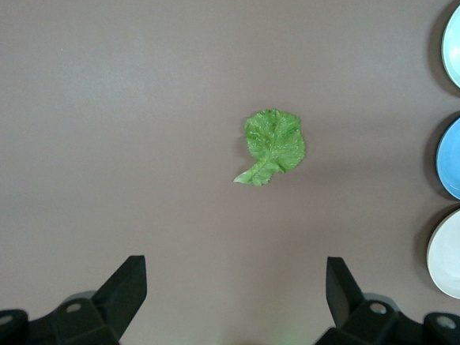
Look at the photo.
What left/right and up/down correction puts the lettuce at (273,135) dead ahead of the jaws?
0.043 m to the right / 0.070 m up
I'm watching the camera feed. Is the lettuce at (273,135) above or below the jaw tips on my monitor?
above
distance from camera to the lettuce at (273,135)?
0.590 m
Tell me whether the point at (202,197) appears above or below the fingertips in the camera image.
above
